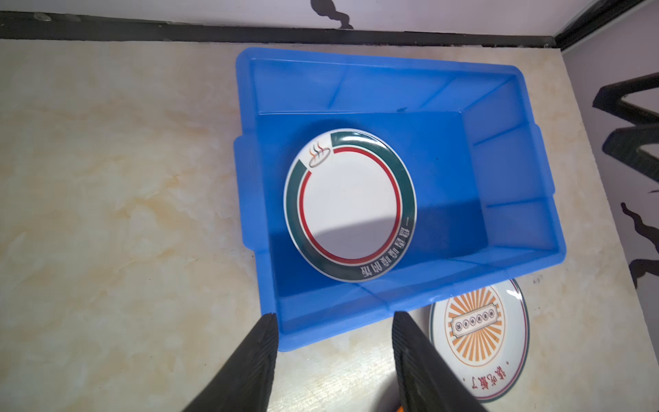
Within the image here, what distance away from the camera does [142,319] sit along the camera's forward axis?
0.769 feet

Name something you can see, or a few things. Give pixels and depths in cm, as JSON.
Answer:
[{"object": "sunburst plate", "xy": [477, 335], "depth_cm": 34.4}]

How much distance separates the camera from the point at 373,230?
0.308m

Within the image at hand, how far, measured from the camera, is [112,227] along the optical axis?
238 millimetres

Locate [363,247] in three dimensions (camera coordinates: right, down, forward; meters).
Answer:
(0.042, 0.060, 0.298)

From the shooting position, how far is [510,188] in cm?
33.9

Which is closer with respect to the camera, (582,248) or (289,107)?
(289,107)

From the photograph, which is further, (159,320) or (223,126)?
(223,126)

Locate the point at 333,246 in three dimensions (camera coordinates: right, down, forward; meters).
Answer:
(0.002, 0.056, 0.287)

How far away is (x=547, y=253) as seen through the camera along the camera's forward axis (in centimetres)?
28.8

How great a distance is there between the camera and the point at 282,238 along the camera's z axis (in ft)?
0.919

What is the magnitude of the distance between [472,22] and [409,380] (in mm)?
566

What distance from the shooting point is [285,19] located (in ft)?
1.092

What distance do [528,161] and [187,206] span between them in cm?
43.6

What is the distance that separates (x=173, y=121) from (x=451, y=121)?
0.406 m

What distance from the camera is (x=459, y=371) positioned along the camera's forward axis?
32.7cm

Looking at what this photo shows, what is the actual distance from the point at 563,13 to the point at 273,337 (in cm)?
76.1

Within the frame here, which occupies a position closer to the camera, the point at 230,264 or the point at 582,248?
the point at 230,264
